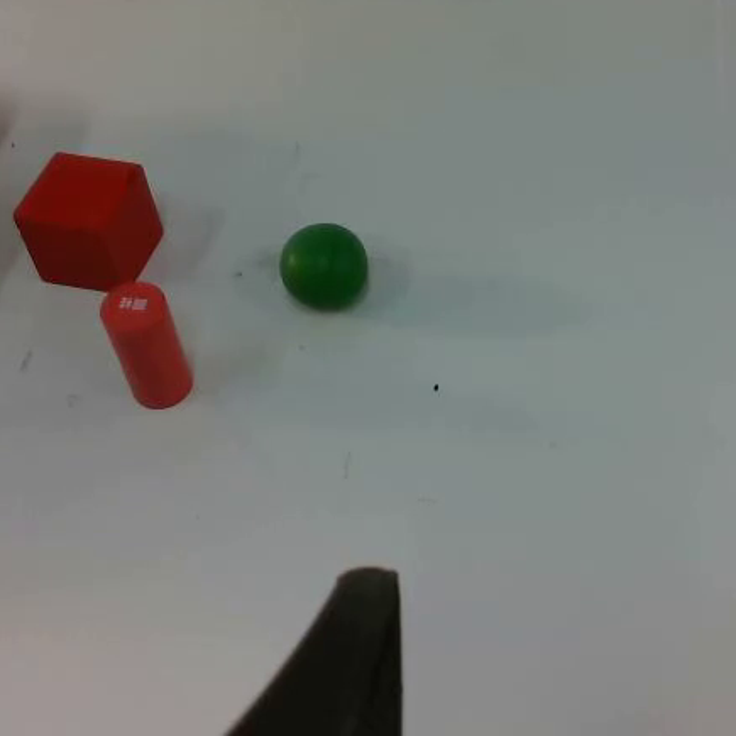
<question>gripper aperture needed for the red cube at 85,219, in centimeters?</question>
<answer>7.6</answer>
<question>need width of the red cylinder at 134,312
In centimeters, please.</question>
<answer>2.7</answer>
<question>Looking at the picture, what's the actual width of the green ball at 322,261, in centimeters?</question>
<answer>4.3</answer>
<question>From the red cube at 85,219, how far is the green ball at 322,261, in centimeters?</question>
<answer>11.7</answer>
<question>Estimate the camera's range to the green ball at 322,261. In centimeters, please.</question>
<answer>50.3</answer>
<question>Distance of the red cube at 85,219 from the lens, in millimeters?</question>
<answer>505</answer>
